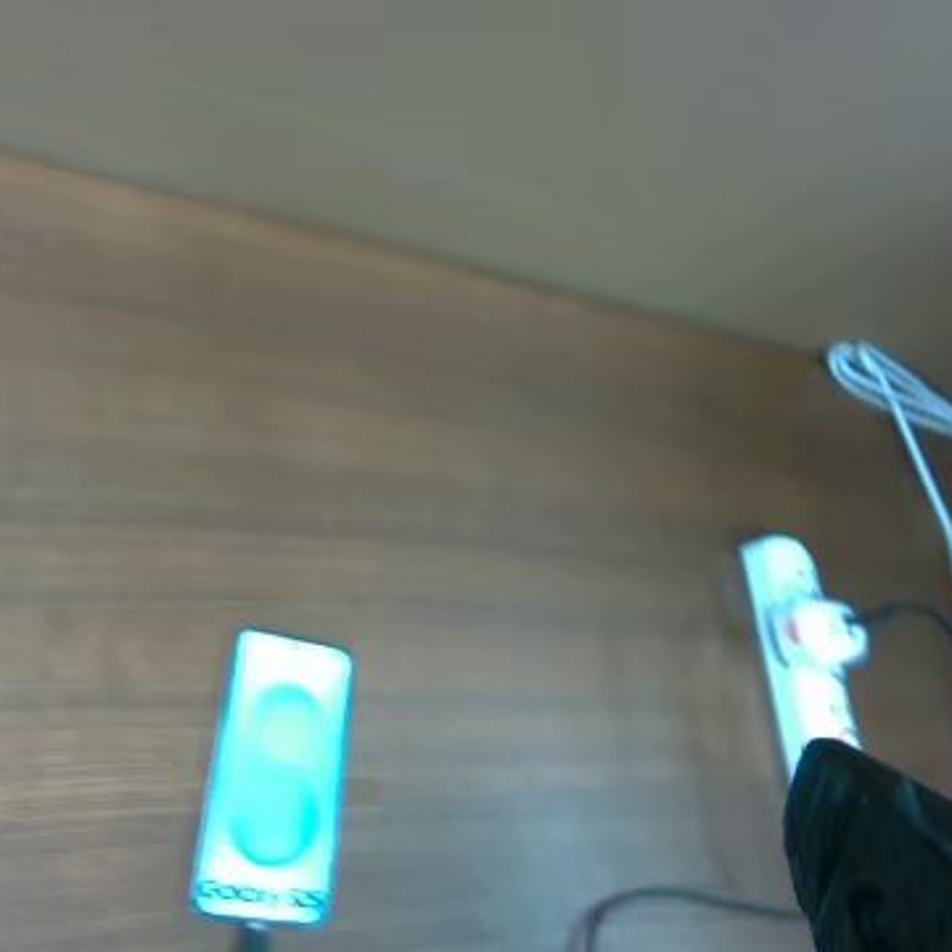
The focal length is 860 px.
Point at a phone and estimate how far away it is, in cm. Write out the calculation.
Location: (263, 876)
Edge pixels: (210, 770), (341, 789)
Apparent span = √((341 - 210)² + (789 - 770)²) = 132 px
True span ≈ 7.2 cm
Depth = focal length × true span / apparent span = 860 × 7.2 / 132 = 46.9 cm
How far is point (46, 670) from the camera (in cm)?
42.9
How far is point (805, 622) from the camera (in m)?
0.625
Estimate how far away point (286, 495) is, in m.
0.527
